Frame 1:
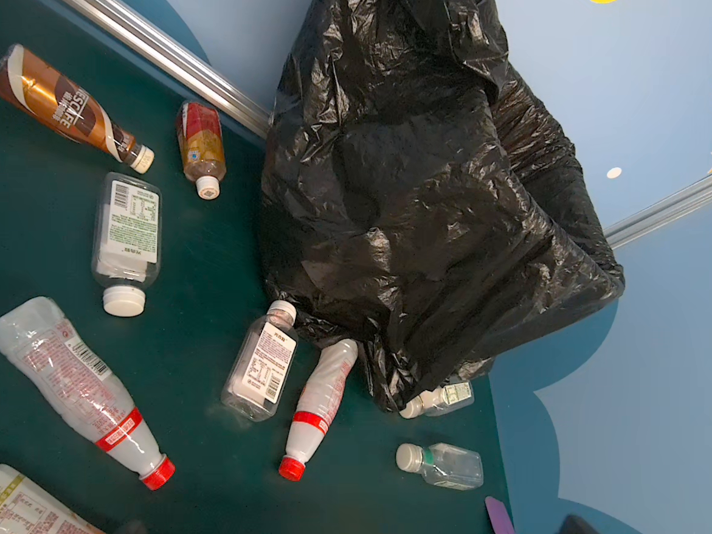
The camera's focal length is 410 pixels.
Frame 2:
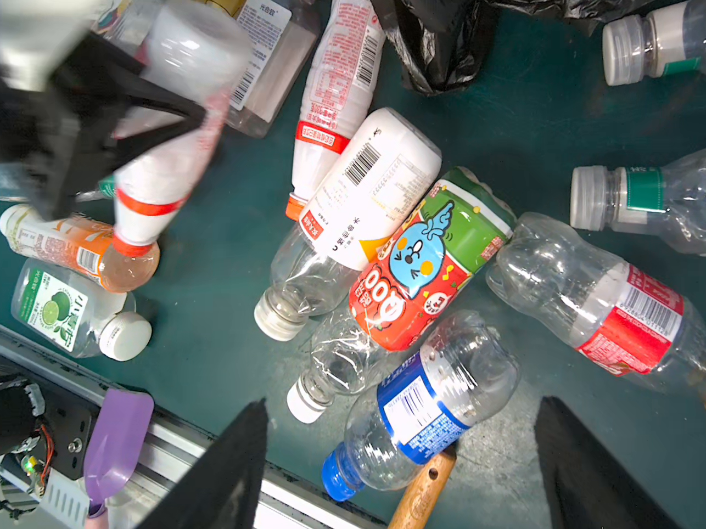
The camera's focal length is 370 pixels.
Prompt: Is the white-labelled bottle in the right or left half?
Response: Right.

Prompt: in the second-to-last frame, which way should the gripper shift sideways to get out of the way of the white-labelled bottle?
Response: Right.

